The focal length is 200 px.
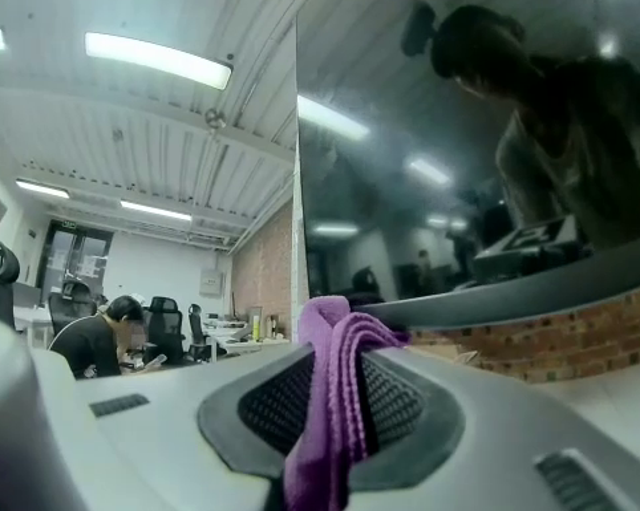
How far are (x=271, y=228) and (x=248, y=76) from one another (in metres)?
2.069

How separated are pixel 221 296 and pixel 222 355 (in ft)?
7.783

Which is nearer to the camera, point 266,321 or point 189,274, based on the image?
point 266,321

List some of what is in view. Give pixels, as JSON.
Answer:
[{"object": "TV", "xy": [501, 163]}, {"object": "cloth", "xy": [325, 442]}]

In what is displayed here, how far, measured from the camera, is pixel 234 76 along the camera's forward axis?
132.9 cm

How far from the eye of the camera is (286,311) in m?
2.251

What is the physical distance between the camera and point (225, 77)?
3.402 ft

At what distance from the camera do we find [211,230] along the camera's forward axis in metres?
4.063

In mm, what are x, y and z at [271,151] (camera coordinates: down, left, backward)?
(-1175, 567, -2101)

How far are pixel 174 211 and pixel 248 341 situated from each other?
8.842ft

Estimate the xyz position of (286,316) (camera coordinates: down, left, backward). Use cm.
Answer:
(69.9, 38.9, -224.5)

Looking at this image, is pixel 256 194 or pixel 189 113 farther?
pixel 256 194

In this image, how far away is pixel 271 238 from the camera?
299.9 centimetres

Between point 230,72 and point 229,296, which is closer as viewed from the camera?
point 230,72

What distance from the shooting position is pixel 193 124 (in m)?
1.595

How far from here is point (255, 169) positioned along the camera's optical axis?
103.12 inches

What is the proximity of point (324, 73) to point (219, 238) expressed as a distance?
16.582ft

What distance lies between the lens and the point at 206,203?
11.193ft
